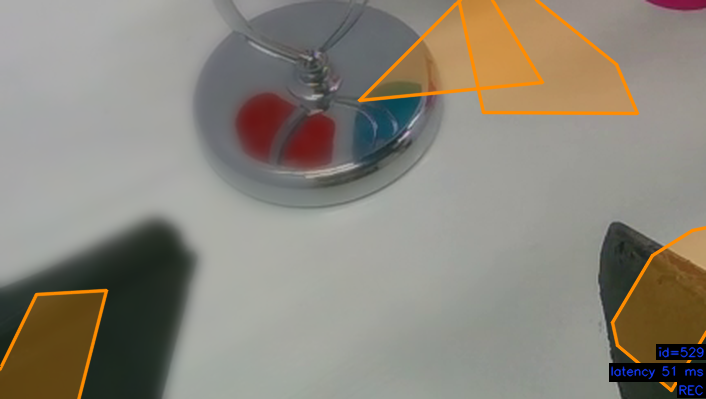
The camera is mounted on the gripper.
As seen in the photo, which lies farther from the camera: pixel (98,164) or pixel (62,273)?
It's pixel (98,164).
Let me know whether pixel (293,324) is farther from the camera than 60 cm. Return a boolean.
False
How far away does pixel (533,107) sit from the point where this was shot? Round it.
It's about 41 cm away.
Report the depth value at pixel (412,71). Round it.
I'd estimate 42 cm.
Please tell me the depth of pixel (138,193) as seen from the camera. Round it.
Estimated at 41 cm.
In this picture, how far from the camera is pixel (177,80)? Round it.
Looks like 45 cm.
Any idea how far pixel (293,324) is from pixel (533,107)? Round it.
19 cm
